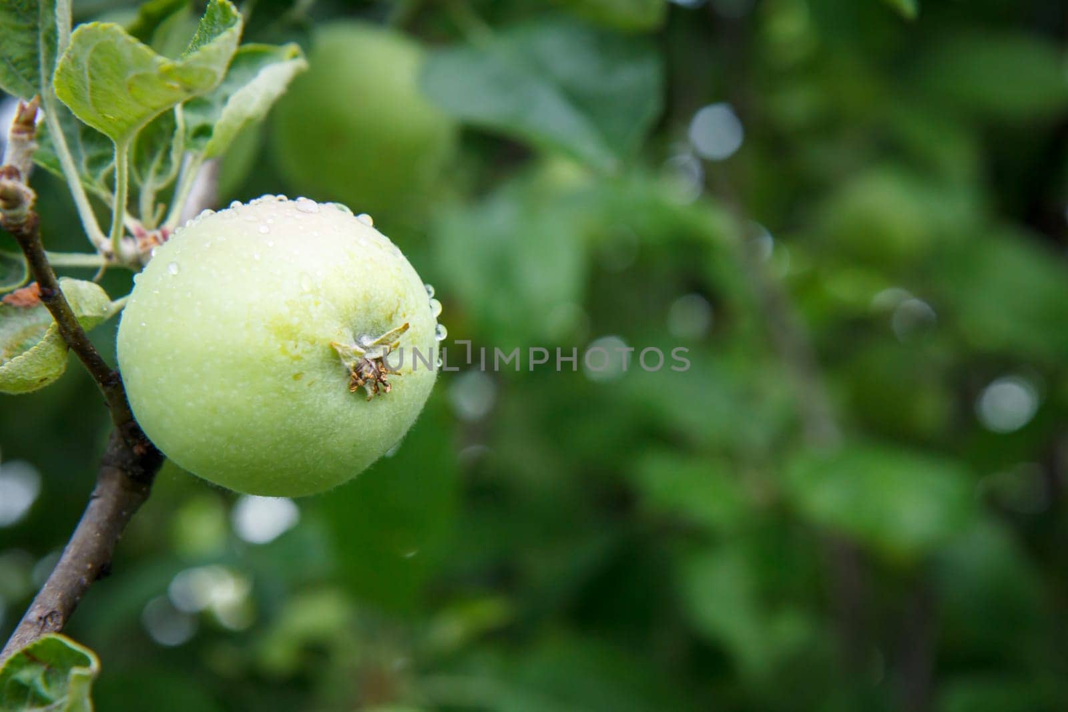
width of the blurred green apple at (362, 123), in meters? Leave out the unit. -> 0.054
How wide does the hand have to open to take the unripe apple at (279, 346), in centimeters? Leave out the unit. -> 5.0
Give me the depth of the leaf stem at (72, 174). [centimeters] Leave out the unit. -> 25.9
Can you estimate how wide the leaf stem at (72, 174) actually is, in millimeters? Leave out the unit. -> 2
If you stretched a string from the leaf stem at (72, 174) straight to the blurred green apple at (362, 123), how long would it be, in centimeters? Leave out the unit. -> 16.0
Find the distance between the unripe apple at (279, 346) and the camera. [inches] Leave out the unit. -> 9.0
